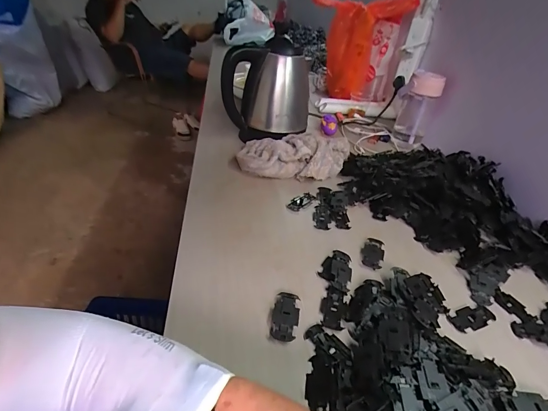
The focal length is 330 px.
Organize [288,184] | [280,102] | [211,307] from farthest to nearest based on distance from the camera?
[280,102] > [288,184] > [211,307]

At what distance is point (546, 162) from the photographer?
920 mm

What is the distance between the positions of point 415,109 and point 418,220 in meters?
0.398

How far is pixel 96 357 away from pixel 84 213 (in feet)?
4.681

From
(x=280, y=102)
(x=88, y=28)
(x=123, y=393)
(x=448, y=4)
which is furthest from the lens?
(x=88, y=28)

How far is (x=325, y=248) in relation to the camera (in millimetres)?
488

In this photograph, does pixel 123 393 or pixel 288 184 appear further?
pixel 288 184

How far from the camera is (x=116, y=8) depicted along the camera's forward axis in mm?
1736

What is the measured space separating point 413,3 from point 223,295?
3.240 ft

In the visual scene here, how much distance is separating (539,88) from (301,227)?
2.398 ft

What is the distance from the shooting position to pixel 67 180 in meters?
1.566

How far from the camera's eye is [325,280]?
438 mm

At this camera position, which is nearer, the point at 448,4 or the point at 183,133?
the point at 448,4

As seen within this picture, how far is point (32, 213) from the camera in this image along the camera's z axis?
1.464 m

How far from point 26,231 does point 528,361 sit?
1.694m

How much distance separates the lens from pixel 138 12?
177.4 centimetres

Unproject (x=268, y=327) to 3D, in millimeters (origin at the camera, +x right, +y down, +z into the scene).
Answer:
(-6, 136, 370)

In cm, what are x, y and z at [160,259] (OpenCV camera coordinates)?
(-44.3, 21.0, 129.9)

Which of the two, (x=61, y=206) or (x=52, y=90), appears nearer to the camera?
(x=61, y=206)

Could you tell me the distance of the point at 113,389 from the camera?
0.241 metres

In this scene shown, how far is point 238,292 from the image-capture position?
1.333 ft

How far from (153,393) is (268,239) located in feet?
0.909

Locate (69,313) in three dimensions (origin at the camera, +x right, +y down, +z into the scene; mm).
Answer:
(-172, 91, 281)
